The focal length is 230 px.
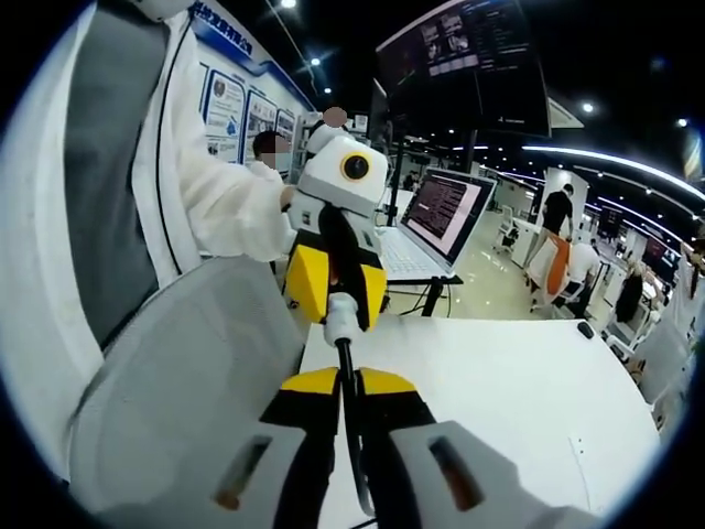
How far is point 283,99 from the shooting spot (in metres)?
2.640

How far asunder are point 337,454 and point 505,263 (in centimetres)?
418.0

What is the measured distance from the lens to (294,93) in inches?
113.98

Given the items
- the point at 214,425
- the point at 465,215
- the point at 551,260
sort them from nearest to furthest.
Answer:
the point at 214,425, the point at 465,215, the point at 551,260

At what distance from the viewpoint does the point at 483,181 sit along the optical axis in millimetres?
461

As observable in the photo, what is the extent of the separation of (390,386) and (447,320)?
0.579 metres

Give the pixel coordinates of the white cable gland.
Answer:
(343,315)

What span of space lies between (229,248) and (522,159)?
6082 mm

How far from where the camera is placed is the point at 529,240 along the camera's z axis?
3.029 metres

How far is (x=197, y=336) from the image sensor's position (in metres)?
0.229

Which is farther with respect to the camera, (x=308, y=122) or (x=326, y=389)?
(x=308, y=122)

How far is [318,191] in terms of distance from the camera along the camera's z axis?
0.649 feet

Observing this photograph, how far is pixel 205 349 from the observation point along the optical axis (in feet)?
0.770

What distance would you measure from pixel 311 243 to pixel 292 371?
0.341 metres

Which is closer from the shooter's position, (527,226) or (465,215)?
(465,215)

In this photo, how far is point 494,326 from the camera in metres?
0.581

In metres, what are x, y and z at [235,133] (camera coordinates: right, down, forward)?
(-1.183, -1.316, 1.844)

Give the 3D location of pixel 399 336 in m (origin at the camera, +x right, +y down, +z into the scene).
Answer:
(0.109, 0.169, 0.519)
